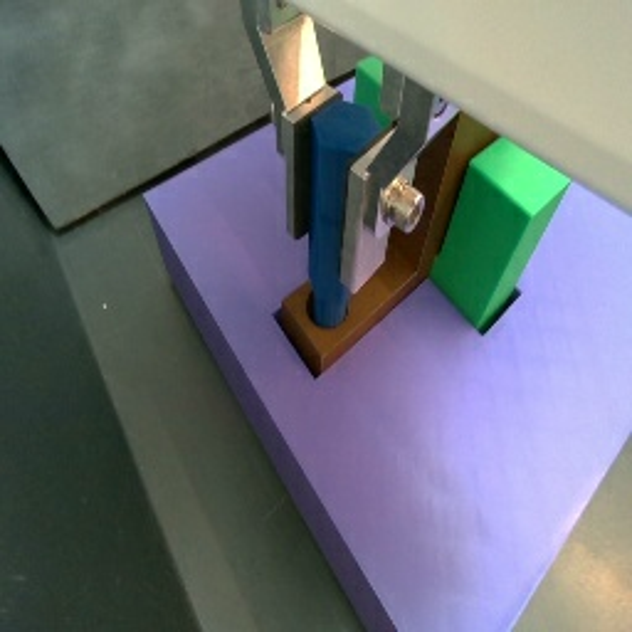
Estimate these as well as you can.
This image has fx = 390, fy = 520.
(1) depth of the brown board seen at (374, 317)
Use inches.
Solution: 7.1 in
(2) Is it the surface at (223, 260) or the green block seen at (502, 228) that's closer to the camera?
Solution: The green block seen at (502, 228)
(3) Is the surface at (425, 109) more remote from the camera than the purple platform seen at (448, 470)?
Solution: No
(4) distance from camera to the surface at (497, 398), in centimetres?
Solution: 17.0 cm
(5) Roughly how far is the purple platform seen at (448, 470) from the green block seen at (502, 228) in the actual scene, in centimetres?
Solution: 7.7 cm
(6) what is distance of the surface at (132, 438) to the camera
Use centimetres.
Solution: 21.5 cm
